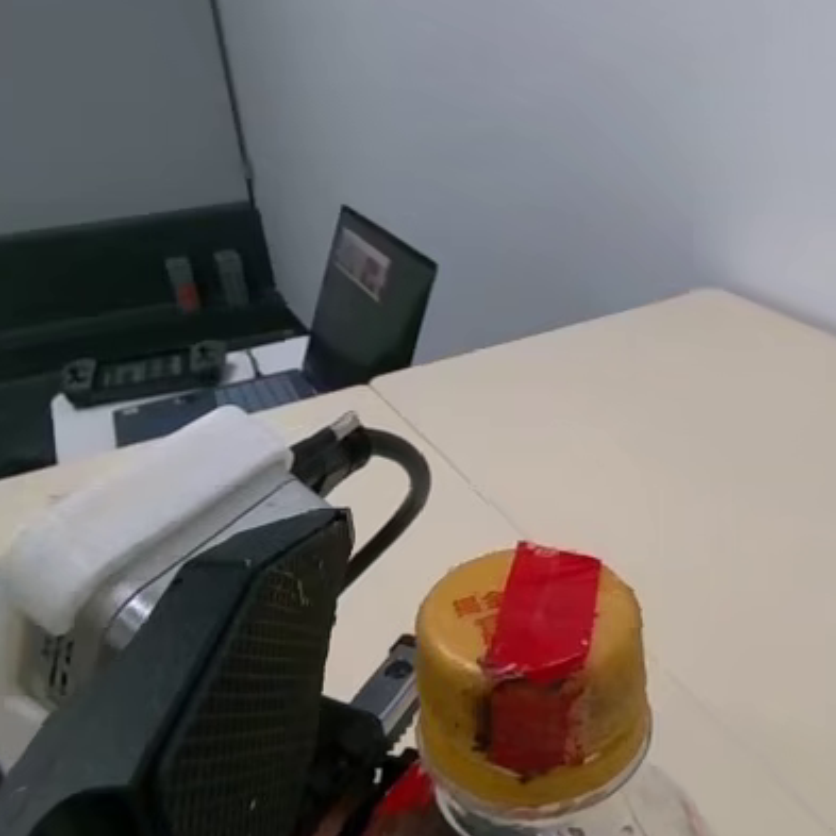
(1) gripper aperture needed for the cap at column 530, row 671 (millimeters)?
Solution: Roughly 26 mm
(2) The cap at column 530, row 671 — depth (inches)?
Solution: Roughly 3.5 in
